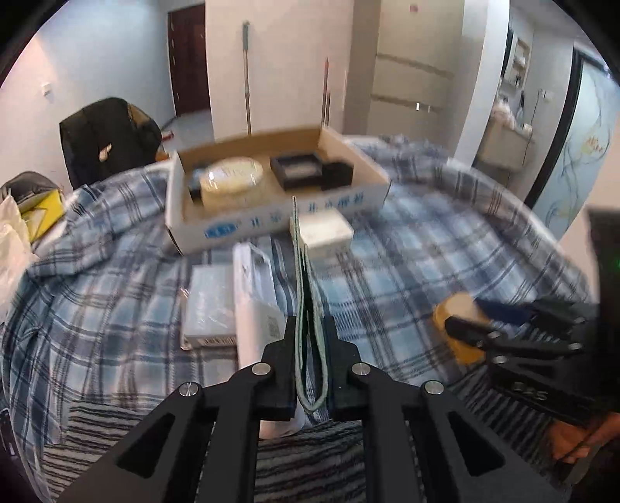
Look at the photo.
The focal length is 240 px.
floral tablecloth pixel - floral tablecloth not visible
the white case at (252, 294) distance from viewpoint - 0.156m
